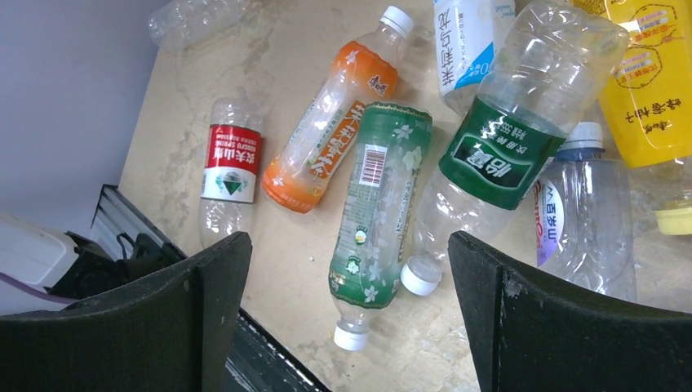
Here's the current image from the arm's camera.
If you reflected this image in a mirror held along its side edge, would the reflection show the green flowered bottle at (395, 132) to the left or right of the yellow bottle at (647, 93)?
Right

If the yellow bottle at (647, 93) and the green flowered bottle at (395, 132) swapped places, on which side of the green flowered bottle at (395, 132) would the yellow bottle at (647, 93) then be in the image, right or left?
Left

